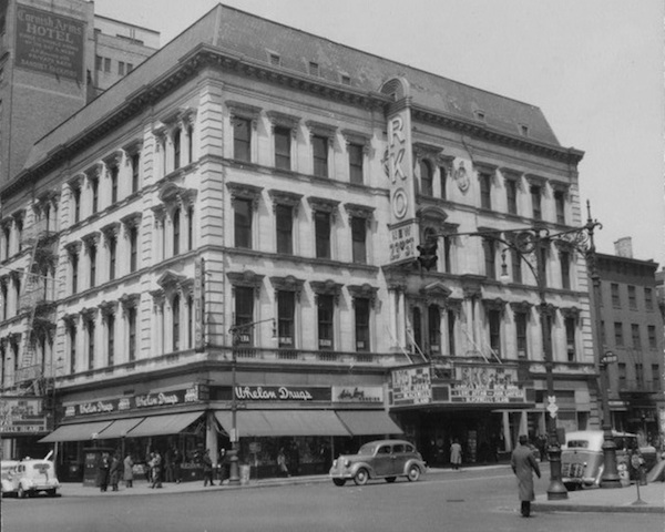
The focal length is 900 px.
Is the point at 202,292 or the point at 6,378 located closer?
the point at 202,292

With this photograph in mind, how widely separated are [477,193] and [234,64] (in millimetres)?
17883

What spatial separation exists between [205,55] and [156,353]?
48.7ft

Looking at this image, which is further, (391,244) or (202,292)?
(391,244)

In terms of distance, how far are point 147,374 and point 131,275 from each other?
585 centimetres

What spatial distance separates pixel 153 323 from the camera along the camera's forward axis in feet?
150

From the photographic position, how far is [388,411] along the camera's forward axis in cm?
4700

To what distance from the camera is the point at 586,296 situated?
59.4 m

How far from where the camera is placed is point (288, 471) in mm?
42844

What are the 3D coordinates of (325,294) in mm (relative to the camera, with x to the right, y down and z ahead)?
(-369, 1446, 45938)

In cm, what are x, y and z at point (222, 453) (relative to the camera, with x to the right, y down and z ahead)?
(-492, 837, 4003)

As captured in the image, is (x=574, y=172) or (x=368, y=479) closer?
(x=368, y=479)

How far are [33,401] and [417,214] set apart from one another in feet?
83.1

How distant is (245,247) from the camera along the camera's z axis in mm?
43562

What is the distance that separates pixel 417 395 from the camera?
4475cm

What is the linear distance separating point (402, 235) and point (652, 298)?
35997 millimetres

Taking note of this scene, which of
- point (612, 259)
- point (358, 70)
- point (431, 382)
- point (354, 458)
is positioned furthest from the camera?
point (612, 259)

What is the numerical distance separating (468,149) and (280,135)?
13.4m

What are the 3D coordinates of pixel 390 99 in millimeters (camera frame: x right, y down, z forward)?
(3248, -9310, 50125)

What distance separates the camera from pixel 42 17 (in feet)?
223

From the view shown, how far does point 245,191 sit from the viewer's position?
4391 centimetres

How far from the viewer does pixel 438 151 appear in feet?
171

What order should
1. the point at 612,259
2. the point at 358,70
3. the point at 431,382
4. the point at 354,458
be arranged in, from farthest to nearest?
the point at 612,259 → the point at 358,70 → the point at 431,382 → the point at 354,458
